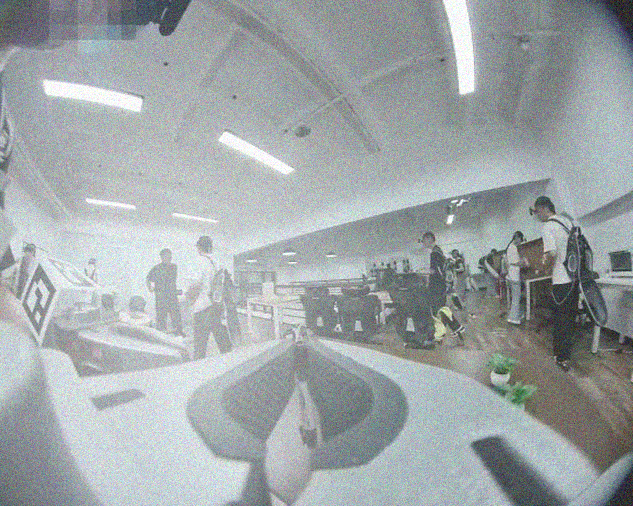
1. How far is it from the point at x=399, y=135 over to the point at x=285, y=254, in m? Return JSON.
{"answer_m": 4.43}
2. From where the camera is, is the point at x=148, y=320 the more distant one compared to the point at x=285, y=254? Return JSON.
{"answer": false}
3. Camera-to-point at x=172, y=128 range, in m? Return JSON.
{"answer_m": 2.02}
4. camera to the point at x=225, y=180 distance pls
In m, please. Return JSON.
{"answer_m": 3.86}
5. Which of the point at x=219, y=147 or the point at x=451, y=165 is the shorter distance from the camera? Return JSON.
{"answer": "point at x=451, y=165"}
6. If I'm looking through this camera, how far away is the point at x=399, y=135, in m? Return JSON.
{"answer_m": 2.61}
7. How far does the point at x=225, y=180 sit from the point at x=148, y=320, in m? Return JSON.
{"answer_m": 3.70}
